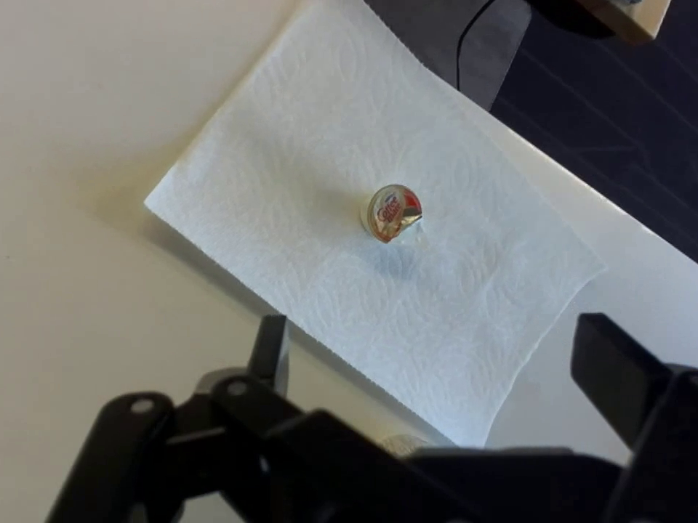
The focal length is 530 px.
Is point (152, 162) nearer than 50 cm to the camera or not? Yes
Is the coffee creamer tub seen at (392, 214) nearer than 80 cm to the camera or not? Yes
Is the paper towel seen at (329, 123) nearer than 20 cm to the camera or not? No
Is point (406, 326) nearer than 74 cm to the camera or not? Yes
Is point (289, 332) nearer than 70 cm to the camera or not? Yes
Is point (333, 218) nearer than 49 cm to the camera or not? Yes
